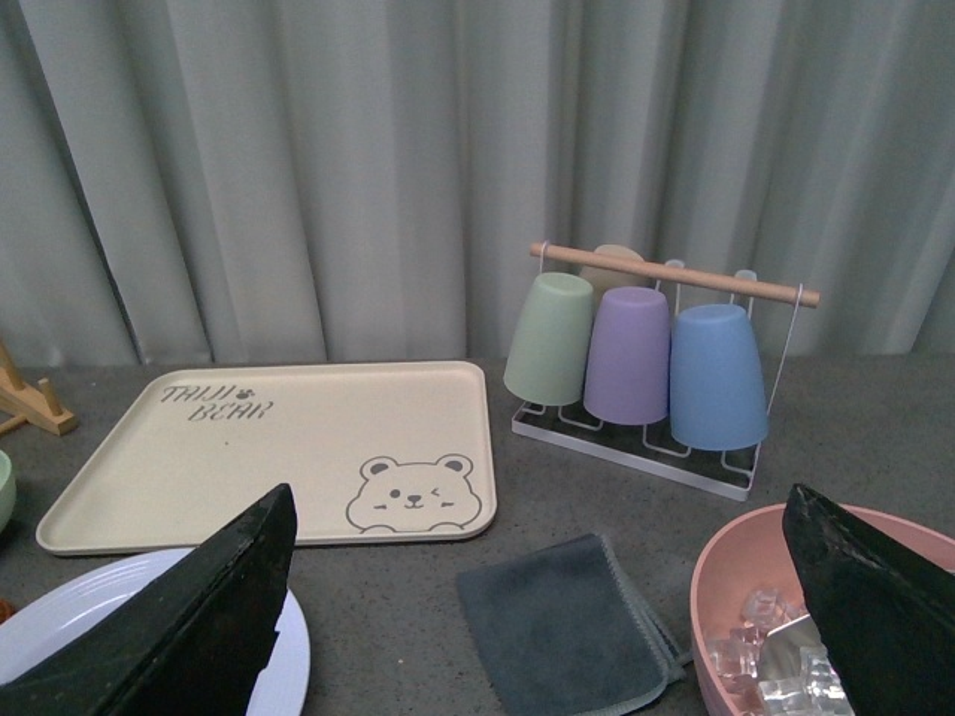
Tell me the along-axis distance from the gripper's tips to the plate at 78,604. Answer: ~19.3 centimetres
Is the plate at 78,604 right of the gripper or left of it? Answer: left
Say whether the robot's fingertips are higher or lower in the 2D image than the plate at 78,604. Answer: higher
